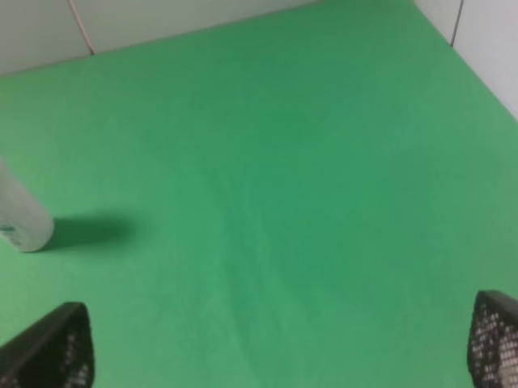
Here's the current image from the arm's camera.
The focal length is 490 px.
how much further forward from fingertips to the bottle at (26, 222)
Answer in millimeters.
roughly 274 mm
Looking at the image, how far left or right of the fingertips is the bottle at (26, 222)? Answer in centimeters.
left 19.7 cm
